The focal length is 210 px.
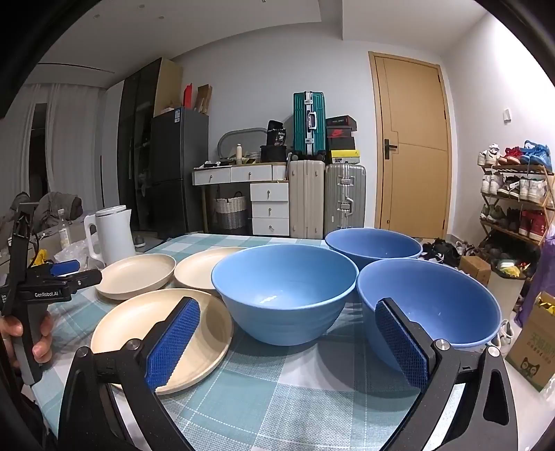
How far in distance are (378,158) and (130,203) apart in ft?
11.86

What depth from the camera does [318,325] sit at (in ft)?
0.69

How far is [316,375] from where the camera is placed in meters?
0.20

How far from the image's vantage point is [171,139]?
2064 mm

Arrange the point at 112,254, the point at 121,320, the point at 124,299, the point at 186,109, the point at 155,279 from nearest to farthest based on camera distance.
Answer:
the point at 121,320 < the point at 124,299 < the point at 155,279 < the point at 112,254 < the point at 186,109

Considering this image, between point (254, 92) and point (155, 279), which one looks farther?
point (254, 92)

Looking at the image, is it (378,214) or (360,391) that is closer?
(360,391)

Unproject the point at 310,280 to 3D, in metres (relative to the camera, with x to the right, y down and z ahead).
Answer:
(0.037, 0.066, 0.336)

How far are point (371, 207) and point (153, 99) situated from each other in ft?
11.24

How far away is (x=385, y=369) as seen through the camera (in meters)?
0.20

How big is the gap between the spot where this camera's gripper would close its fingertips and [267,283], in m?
0.21

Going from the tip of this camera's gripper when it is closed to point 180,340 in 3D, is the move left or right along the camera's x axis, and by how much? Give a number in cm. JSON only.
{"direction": "left", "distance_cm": 4.9}

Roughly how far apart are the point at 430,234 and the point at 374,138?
1.49 meters

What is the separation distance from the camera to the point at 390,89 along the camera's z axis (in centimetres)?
202.6

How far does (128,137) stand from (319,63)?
2998mm

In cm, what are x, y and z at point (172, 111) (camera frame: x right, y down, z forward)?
(-139.9, -155.5, 195.2)

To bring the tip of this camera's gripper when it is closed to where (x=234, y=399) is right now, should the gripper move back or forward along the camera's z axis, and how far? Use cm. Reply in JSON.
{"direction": "forward", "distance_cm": 3.9}

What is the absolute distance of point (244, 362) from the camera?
22.3 cm

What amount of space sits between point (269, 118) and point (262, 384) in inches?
107.61

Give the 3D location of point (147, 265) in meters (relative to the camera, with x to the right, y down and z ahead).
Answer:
(-0.376, 0.069, 0.481)

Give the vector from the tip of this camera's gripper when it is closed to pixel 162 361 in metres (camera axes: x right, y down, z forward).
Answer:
(-0.049, 0.010, -0.068)

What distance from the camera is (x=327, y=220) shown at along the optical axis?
200.4 cm

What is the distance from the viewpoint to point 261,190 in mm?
2038

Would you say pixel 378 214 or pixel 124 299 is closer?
pixel 124 299

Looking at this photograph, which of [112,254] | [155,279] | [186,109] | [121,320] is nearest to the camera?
[121,320]

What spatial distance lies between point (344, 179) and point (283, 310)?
1834mm

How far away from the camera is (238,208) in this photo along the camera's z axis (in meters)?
2.20
